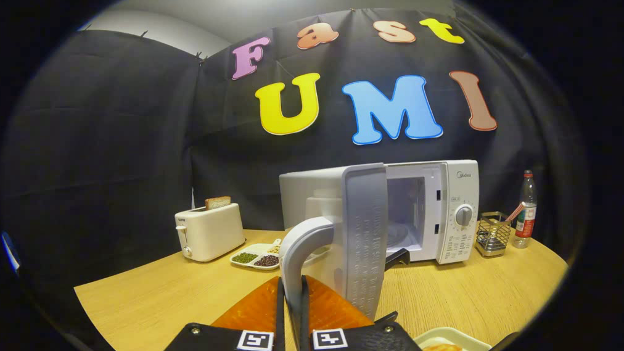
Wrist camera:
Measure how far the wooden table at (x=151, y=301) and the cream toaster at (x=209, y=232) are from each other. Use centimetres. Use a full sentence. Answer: Going straight from the wooden table at (x=151, y=301) to the cream toaster at (x=209, y=232) covers 28.7 centimeters.
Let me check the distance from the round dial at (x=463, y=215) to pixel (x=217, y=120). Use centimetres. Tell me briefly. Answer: Straight-line distance, the round dial at (x=463, y=215) to pixel (x=217, y=120): 107.3 centimeters.
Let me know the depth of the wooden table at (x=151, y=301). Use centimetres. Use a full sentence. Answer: The wooden table at (x=151, y=301) lies at roughly 23.1 centimeters from the camera.
